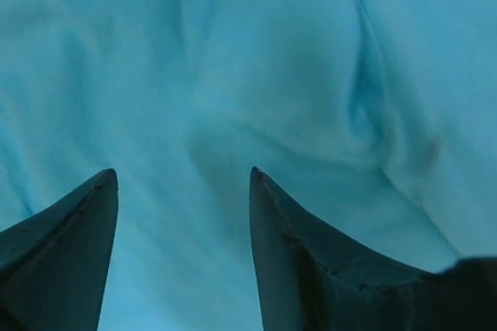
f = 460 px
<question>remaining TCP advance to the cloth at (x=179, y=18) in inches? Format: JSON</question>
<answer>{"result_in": 2.6}</answer>
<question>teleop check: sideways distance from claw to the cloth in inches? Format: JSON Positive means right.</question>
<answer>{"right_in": -0.1}</answer>
